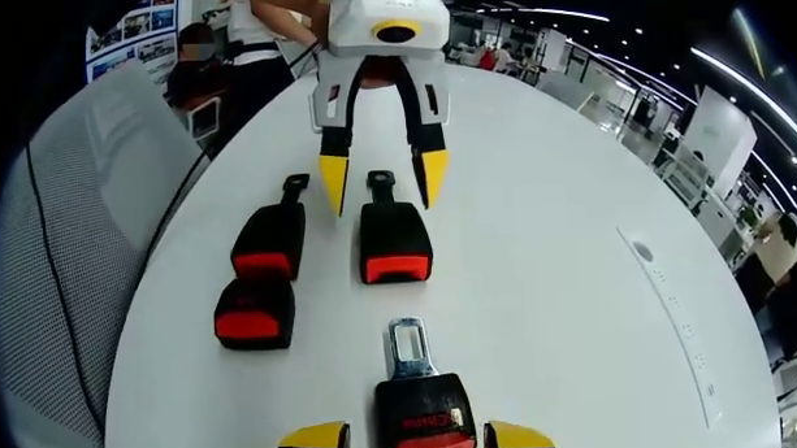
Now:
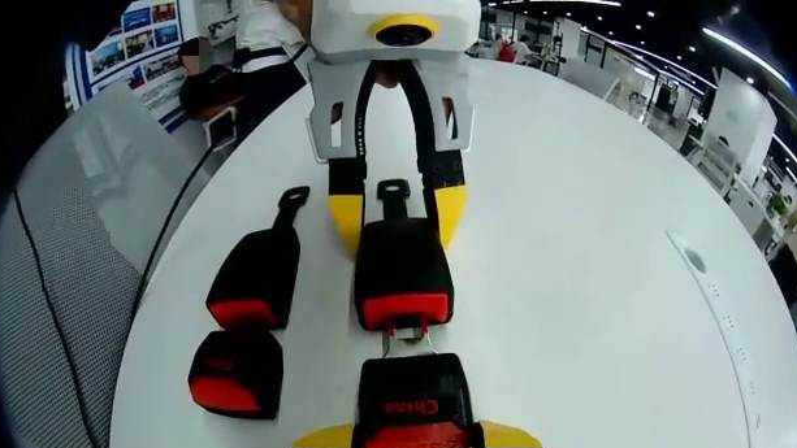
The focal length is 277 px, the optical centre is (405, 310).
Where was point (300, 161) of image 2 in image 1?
[298, 149]
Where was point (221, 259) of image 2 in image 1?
[230, 229]
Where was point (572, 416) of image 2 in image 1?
[529, 352]
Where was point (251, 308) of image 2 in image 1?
[272, 260]
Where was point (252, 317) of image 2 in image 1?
[272, 268]
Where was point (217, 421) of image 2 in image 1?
[234, 358]
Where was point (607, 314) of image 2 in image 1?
[557, 282]
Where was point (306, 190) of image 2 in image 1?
[306, 176]
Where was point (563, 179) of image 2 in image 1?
[526, 178]
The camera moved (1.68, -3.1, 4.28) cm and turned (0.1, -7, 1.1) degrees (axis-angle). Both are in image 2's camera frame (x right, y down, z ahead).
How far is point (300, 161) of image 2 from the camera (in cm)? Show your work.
In image 1: (298, 149)
Lens distortion: too large to triangulate
Estimated depth ≈ 29.1 cm
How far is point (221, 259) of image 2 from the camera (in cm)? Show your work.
In image 1: (230, 229)
Lens distortion: too large to triangulate
Estimated depth ≈ 20.1 cm
